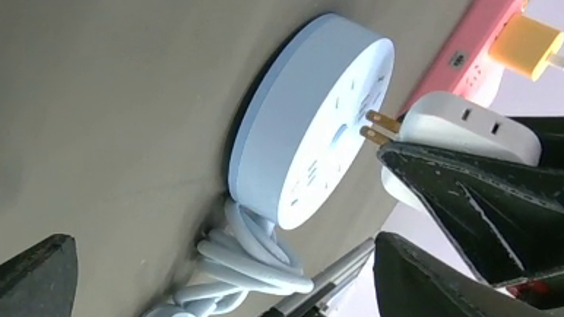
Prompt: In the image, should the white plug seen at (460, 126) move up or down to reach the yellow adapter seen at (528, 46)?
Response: up

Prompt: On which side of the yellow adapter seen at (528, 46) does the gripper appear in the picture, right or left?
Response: left

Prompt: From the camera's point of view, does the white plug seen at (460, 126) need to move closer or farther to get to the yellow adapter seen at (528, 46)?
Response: farther

